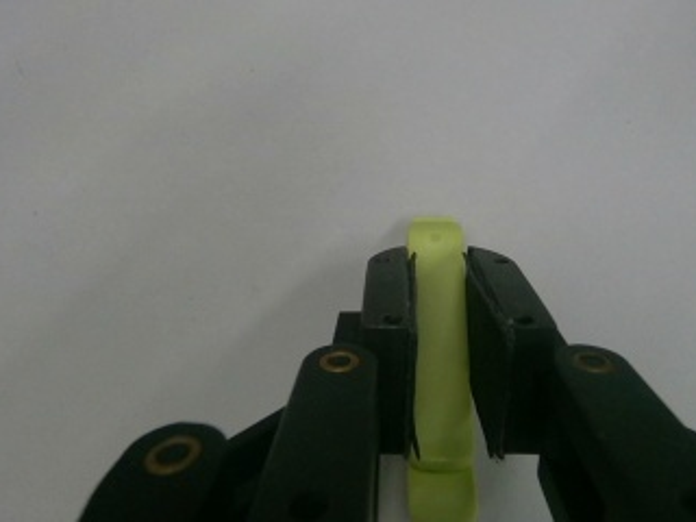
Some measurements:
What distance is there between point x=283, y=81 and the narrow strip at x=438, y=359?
3.8 in

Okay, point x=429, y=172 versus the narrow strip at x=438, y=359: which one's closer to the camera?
The narrow strip at x=438, y=359

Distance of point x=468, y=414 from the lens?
3.1 in

